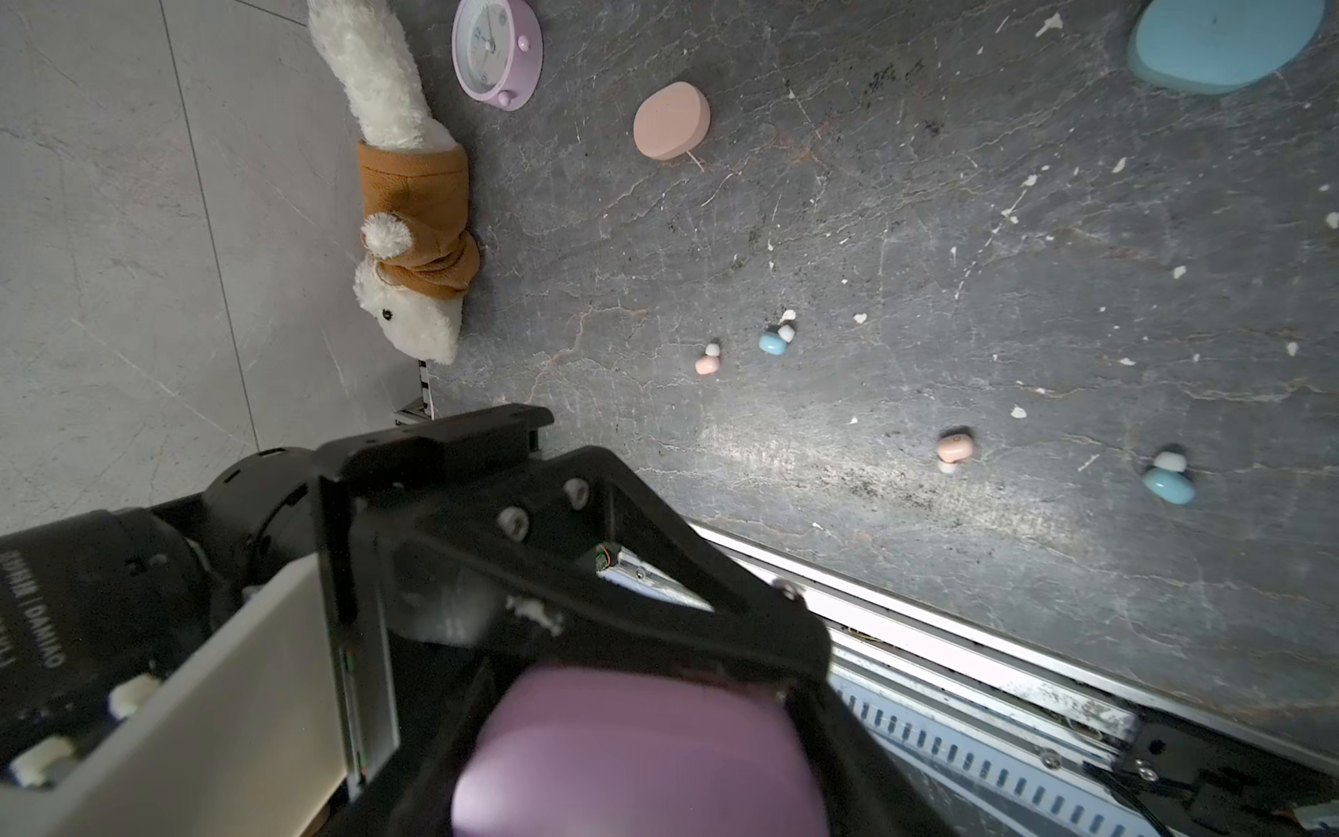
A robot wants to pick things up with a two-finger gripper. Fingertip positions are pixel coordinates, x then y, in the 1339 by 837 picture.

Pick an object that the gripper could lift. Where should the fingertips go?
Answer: [[670, 81], [686, 171]]

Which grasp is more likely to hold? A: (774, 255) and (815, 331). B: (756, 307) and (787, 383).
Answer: B

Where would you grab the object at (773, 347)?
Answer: [[771, 316], [792, 363]]

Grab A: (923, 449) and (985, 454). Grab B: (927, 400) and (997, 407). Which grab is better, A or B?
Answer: A

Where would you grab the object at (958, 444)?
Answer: [[921, 448], [988, 458]]

